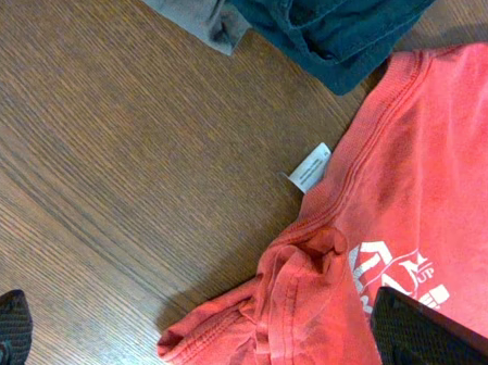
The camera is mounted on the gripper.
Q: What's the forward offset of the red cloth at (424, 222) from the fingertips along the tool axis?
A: 147 millimeters.
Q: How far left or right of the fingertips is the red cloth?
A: Right: 161 millimeters.
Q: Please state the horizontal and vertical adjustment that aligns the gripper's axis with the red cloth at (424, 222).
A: Right: 161 millimeters, down: 66 millimeters.
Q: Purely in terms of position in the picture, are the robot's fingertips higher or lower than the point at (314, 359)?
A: Higher.
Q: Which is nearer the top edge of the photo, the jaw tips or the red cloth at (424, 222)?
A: The red cloth at (424, 222).
